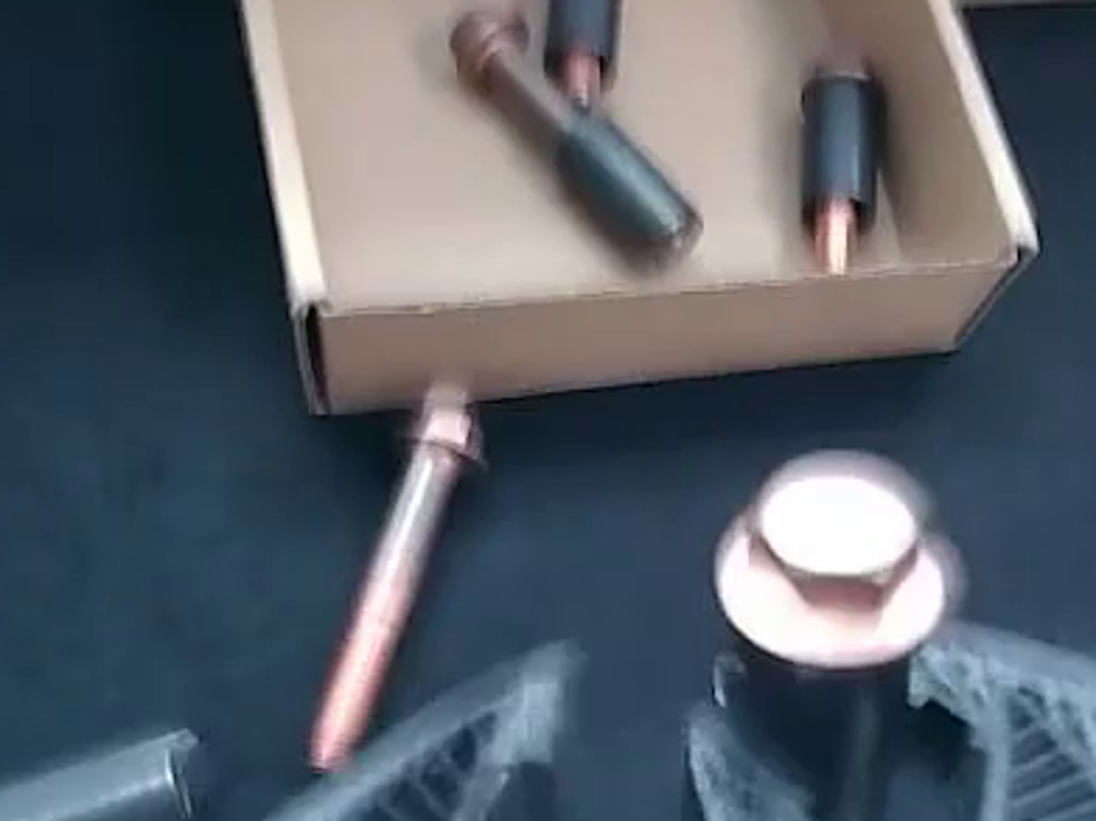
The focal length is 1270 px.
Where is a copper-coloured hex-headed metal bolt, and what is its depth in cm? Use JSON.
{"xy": [609, 177], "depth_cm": 25.6}
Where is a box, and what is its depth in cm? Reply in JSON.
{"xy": [435, 253], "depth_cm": 25.5}
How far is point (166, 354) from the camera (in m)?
0.243
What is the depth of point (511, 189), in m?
0.263
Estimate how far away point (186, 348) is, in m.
0.244
